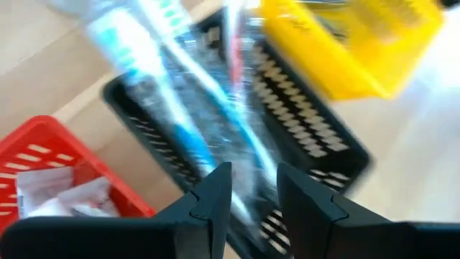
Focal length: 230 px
Alignment to the yellow basket at (341, 67), two components please: lateral and vertical. Report lengths in m. Positive means right and down. [0.077, -0.040]
Is the black basket at (318, 147) left or right of the robot hand? right
From the camera, how far is the black basket at (318, 147)? Report lengths in m. 0.191
